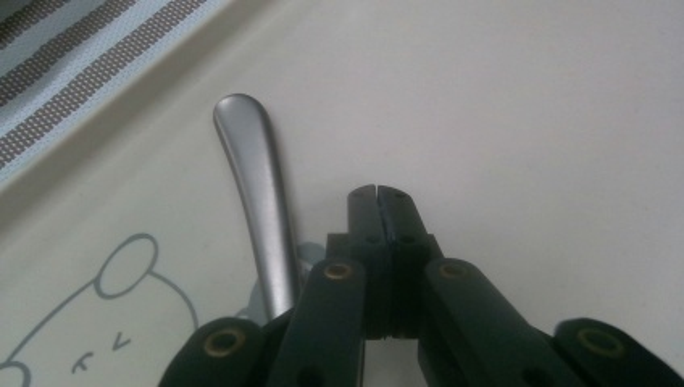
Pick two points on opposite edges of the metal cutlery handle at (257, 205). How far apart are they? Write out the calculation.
True size ≈ 1.4 cm
Endpoints: (243, 209), (284, 198)
Size in the image = √((284 − 243)² + (209 − 198)²) = 42 px
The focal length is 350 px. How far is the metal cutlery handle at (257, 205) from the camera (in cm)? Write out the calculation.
Depth = focal length × true size ÷ size in the image = 350 × 1.4 ÷ 42 = 11.7 cm
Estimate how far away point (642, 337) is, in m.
0.107
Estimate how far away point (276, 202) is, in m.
0.116
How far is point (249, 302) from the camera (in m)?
0.107
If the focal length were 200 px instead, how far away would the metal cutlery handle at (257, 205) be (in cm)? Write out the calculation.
Depth = focal length × true size ÷ size in the image = 200 × 1.4 ÷ 42 = 6.7 cm
